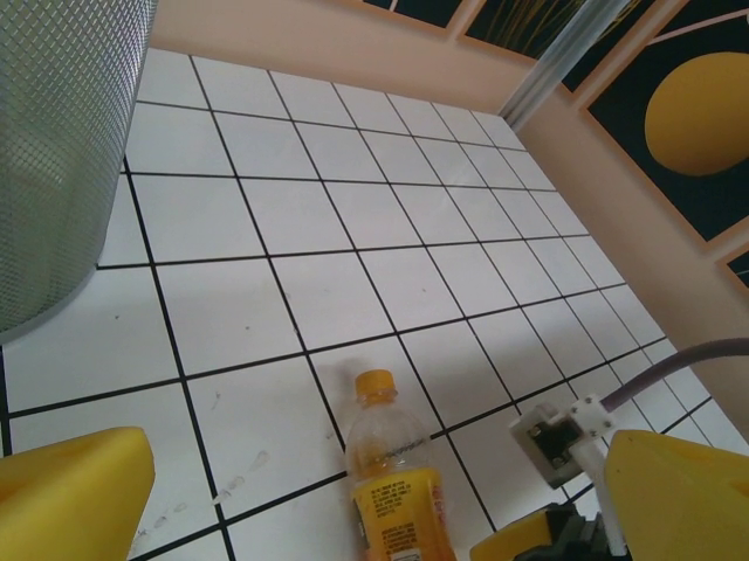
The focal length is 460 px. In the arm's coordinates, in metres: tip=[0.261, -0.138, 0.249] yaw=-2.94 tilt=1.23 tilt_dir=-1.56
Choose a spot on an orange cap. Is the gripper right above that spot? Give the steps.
Orange cap: pixel (372, 380)
Spot straight below the gripper: below the image
Offset right in the image: about 0.099 m
Offset up in the image: about 0.140 m
Image right, in the arm's axes = (cos(yaw), sin(yaw)) = (cos(-2.94), sin(-2.94)) = (-0.980, -0.200)
Image up, in the arm's axes = (-sin(yaw), cos(yaw)) = (0.200, -0.980)
Move = offset right * image right + offset up * image up = 0.099 * (-0.980, -0.200) + 0.140 * (0.200, -0.980) = (-0.069, -0.157) m
Goal = tip + move = (0.261, -0.138) + (-0.069, -0.157) = (0.192, -0.295) m
Length of the move = sqrt((-0.069)^2 + (-0.157)^2) = 0.171 m
Lined up (within 0.02 m)? 0.171 >= 0.02, so no
